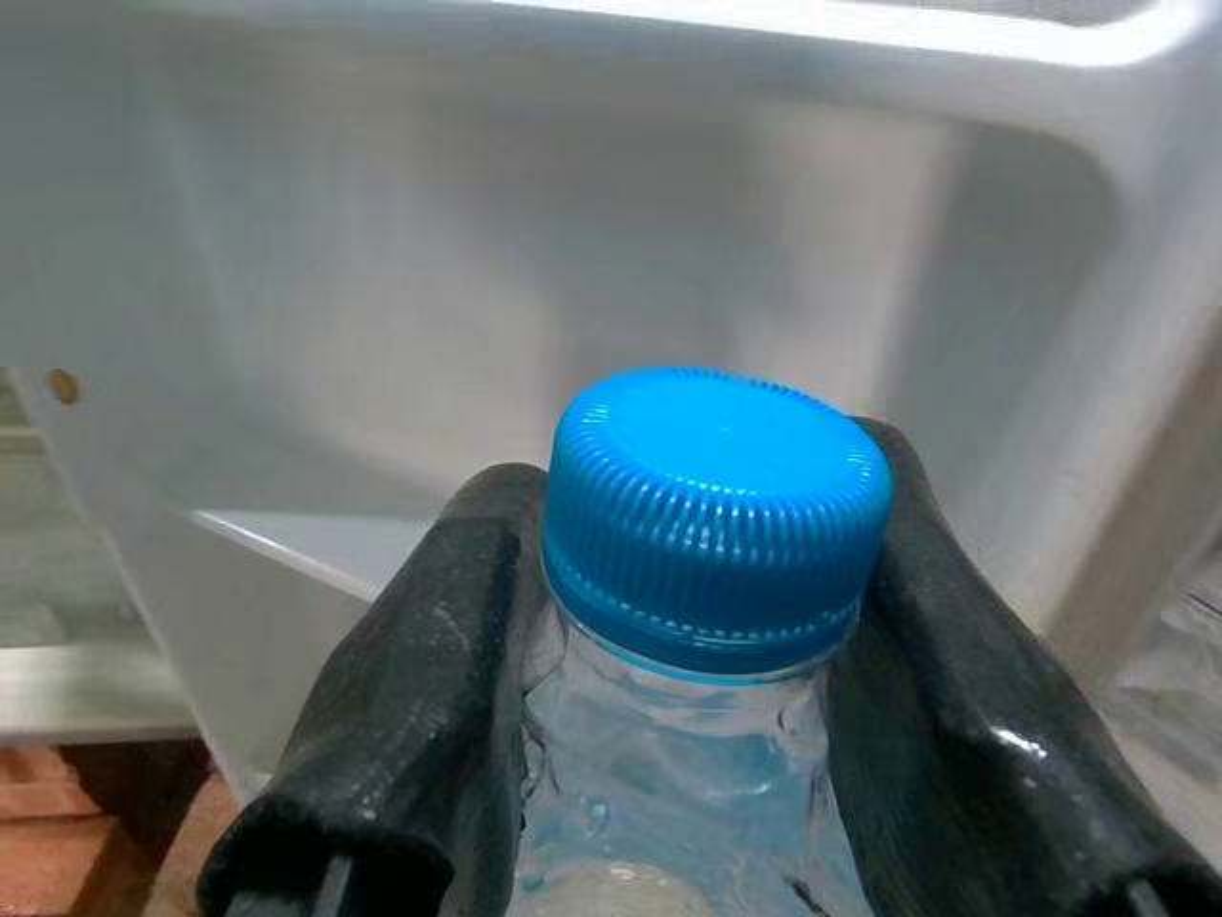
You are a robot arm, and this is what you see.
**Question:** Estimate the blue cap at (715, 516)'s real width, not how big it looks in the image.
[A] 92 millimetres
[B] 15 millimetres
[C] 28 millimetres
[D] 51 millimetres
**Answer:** [C] 28 millimetres

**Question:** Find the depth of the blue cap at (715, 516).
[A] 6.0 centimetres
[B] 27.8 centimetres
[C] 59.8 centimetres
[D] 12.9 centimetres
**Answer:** [A] 6.0 centimetres

